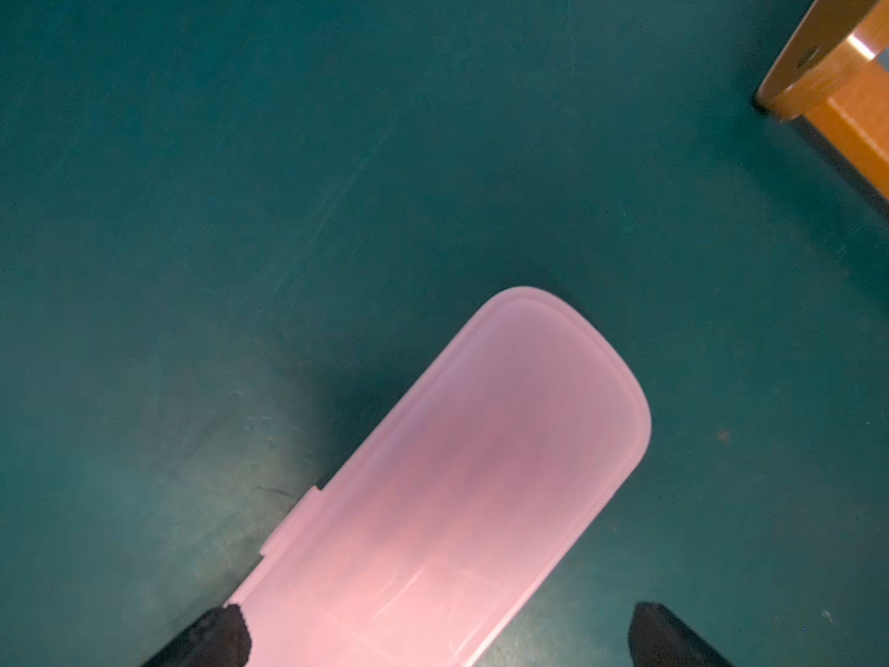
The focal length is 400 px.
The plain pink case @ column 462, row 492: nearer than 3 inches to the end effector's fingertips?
Yes
